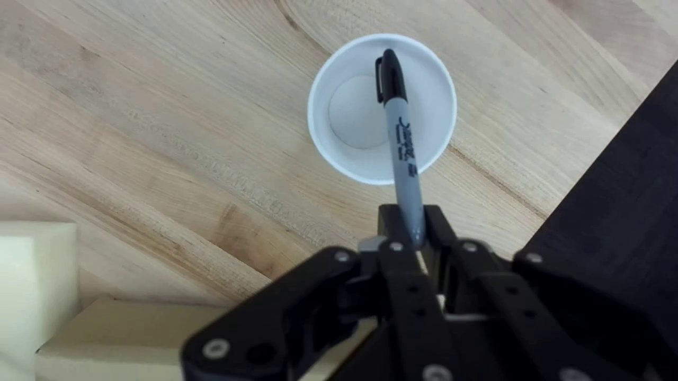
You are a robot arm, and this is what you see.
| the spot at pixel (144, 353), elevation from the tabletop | 7.5 centimeters |
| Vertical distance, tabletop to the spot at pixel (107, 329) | 5.3 centimeters |
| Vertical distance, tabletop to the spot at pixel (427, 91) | 8.1 centimeters |
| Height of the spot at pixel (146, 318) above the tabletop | 3.1 centimeters |
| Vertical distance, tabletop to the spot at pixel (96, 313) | 3.2 centimeters |
